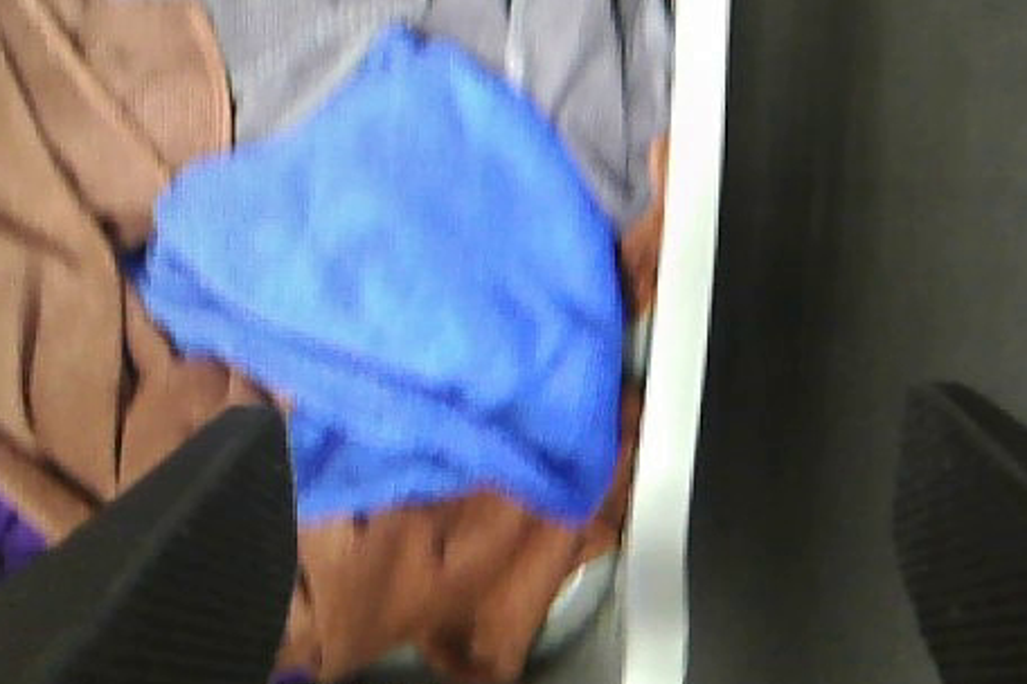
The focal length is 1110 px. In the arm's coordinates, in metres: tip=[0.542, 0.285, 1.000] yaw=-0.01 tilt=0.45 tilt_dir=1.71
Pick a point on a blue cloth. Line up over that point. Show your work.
Blue cloth: pixel (397, 259)
Going straight down, the gripper lands at: (617, 349)
Error right in the picture ≈ -0.066 m
Error up in the picture ≈ 0.026 m
Picture right, in the arm's axes = (cos(yaw), sin(yaw)) = (cos(-0.01), sin(-0.01)) = (1.000, -0.010)
Picture up, in the arm's axes = (-sin(yaw), cos(yaw)) = (0.010, 1.000)
Move = error right × picture right + error up × picture up = -0.066 × (1.000, -0.010) + 0.026 × (0.010, 1.000) = (-0.066, 0.027) m
Goal = tip + move = (0.542, 0.285) + (-0.066, 0.027) = (0.476, 0.312) m
Length of the move = √((-0.066)² + 0.027²) = 0.071 m
Lined up before moving (within 0.02 m)? 0.071 ≥ 0.02, so no
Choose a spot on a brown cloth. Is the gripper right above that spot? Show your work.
Brown cloth: pixel (57, 97)
Going straight down, the gripper lands at: (617, 349)
Error right in the picture ≈ -0.172 m
Error up in the picture ≈ 0.074 m
Picture right, in the arm's axes = (cos(yaw), sin(yaw)) = (cos(-0.01), sin(-0.01)) = (1.000, -0.010)
Picture up, in the arm's axes = (-sin(yaw), cos(yaw)) = (0.010, 1.000)
Move = error right × picture right + error up × picture up = -0.172 × (1.000, -0.010) + 0.074 × (0.010, 1.000) = (-0.171, 0.076) m
Goal = tip + move = (0.542, 0.285) + (-0.171, 0.076) = (0.371, 0.361) m
Length of the move = √((-0.171)² + 0.076²) = 0.187 m
Lined up (within 0.02 m)? 0.187 ≥ 0.02, so no
